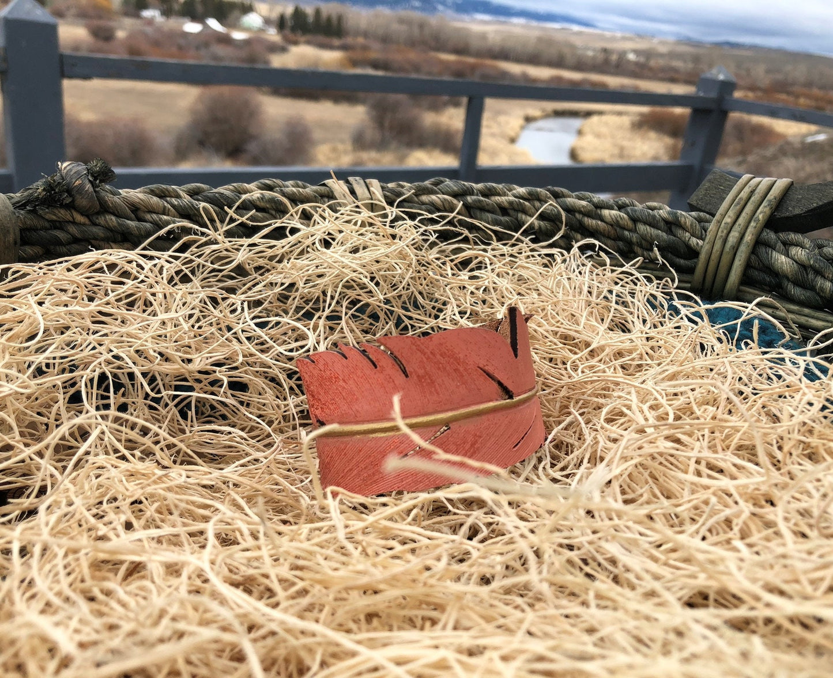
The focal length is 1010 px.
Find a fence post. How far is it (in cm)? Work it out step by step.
Location: (703, 132)
Edges: (681, 209), (723, 67)
Size in the image = √((723 − 681)² + (209 − 67)²) = 148 px
True size ≈ 42.0 cm
Depth = focal length × true size ÷ size in the image = 1010 × 42.0 ÷ 148 = 286.6 cm
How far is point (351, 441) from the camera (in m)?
1.281
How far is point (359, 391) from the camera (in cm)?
129.7
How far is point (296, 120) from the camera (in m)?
2.876
